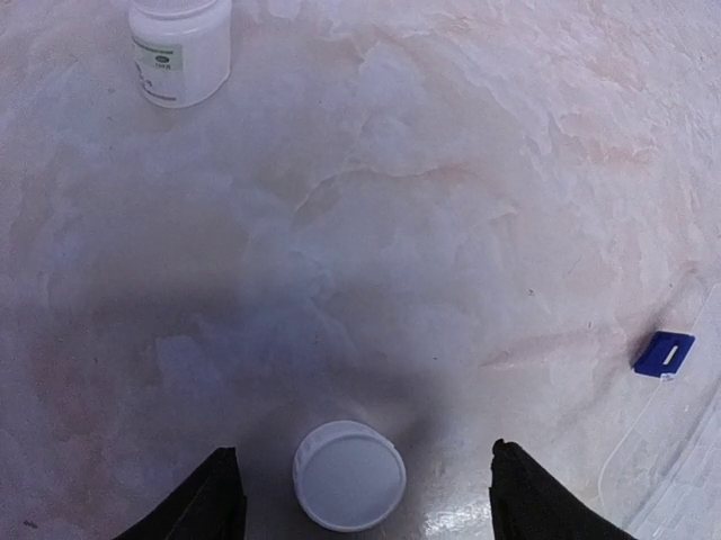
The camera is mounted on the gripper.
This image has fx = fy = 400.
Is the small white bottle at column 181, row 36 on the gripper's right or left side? left
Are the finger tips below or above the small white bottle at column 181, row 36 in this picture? below
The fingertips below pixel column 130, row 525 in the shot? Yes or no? no
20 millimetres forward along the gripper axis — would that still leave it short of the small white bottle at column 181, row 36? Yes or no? yes
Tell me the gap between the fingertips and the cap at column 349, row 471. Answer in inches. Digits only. 0.2
